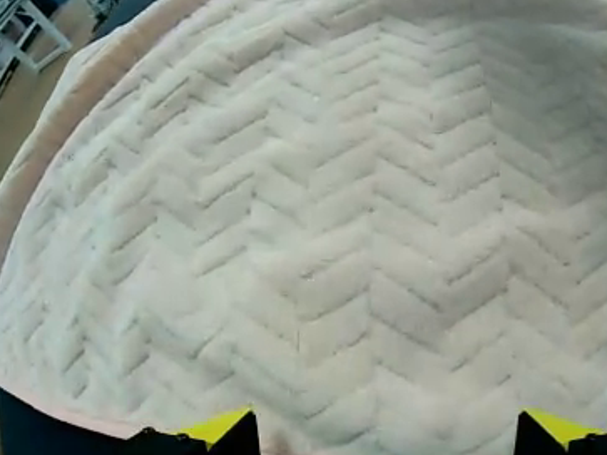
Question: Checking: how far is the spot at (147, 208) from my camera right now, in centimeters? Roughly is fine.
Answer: About 16 cm.

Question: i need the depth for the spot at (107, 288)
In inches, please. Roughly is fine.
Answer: About 6 in.

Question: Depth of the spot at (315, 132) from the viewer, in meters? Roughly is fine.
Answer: About 0.15 m.

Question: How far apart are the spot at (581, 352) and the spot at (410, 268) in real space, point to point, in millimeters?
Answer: About 74 mm.

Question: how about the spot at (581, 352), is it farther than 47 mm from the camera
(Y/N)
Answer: Y.

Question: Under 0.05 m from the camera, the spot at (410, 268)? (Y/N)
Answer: N.

